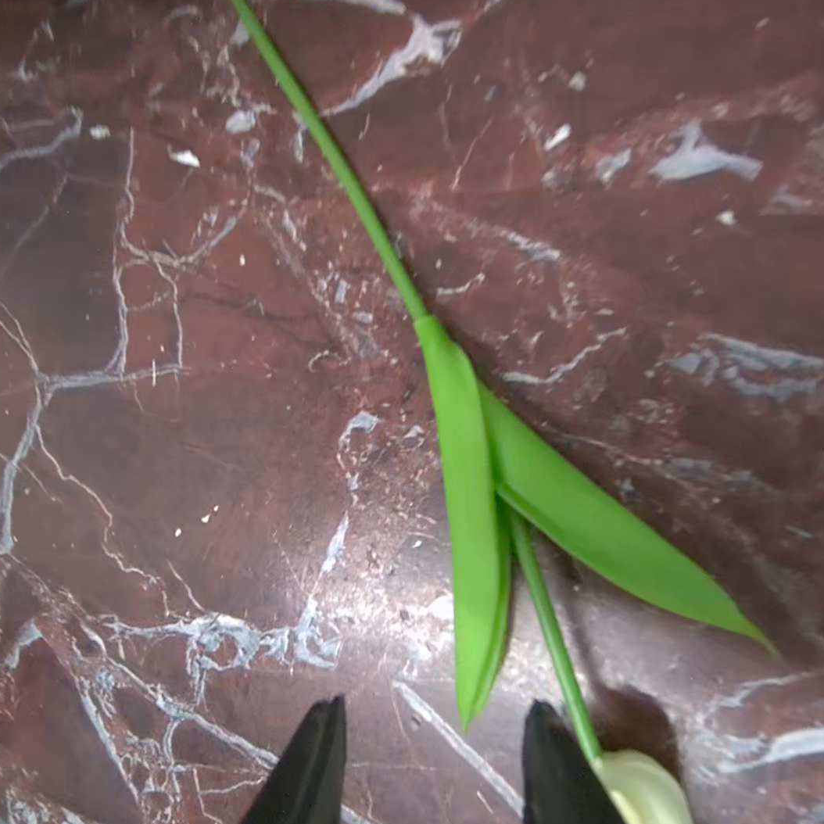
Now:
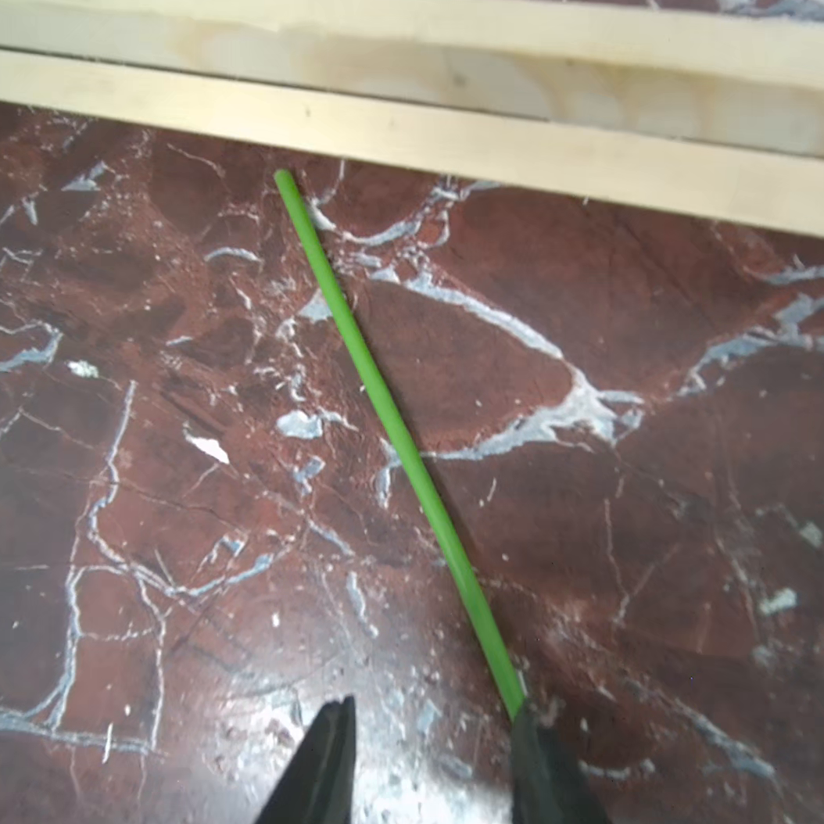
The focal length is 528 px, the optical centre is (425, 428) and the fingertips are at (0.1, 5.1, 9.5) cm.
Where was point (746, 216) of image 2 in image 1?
out of view
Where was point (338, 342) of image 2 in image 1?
[257, 54]
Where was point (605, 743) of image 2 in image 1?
[453, 270]
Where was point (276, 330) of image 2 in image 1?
[217, 59]
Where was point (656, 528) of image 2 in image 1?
[475, 113]
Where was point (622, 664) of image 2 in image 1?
[459, 215]
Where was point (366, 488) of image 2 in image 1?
[287, 151]
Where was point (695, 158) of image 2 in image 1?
out of view
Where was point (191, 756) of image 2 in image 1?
[204, 365]
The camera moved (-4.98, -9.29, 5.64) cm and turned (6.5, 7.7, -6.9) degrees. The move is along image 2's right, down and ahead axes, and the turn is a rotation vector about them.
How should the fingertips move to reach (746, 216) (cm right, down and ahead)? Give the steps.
Match in image 1: out of view, so can't triangulate
Depth by eye ≈ 10.8 cm
Right of the camera ≈ 6.6 cm
Down from the camera ≈ -4.1 cm
Offset = (right, down, depth) - fingertips = (6.6, -4.1, 10.8) - (0.1, 5.1, 9.5) = (6.5, -9.2, 1.3) cm
Between the fingers? no
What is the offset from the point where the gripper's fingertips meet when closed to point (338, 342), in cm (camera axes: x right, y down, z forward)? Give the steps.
Match in image 1: (257, 54)
Lens distortion: small, but non-square pixels can throw off triangulation
Depth by eye ≈ 14.2 cm
Right of the camera ≈ -2.3 cm
Down from the camera ≈ -2.1 cm
Offset = (right, down, depth) - fingertips = (-2.3, -2.1, 14.2) - (0.1, 5.1, 9.5) = (-2.4, -7.2, 4.7) cm
Between the fingers? no
